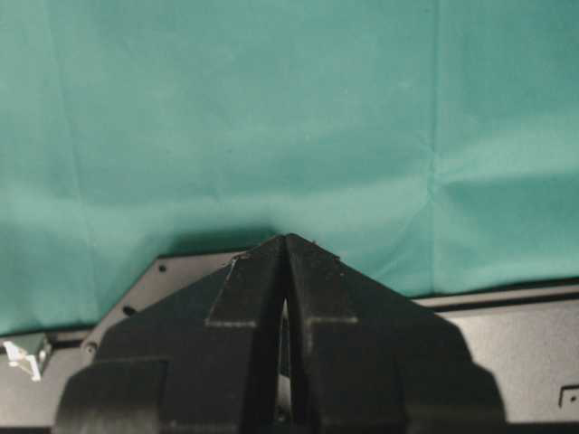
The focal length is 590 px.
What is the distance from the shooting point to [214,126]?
25.0cm

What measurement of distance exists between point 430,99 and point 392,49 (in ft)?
0.087

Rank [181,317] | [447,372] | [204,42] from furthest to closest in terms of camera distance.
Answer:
[204,42] → [181,317] → [447,372]

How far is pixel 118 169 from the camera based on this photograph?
25.5cm

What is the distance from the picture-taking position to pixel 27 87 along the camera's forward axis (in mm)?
242

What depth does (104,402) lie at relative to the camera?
80mm

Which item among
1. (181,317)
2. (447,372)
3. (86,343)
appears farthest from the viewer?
(86,343)

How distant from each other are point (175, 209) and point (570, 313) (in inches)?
7.43

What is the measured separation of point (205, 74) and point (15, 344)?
0.500ft

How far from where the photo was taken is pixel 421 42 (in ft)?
0.781

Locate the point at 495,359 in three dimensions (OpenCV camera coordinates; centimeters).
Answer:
(10.0, 6.4, 28.0)

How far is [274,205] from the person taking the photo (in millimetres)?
262

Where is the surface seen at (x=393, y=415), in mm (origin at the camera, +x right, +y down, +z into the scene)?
(14, 25, 78)

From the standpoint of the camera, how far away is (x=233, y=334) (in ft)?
0.343

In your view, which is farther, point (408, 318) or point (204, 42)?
point (204, 42)

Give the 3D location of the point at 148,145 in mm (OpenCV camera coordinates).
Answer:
(-59, -35, 252)

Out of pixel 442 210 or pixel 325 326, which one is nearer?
pixel 325 326

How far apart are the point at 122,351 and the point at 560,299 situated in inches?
9.42

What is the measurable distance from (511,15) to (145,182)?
167 mm

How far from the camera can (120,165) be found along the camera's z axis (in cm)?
25.5

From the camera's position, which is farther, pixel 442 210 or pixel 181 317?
pixel 442 210

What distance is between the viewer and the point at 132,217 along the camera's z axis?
263 mm

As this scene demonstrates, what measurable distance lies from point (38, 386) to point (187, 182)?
0.126m
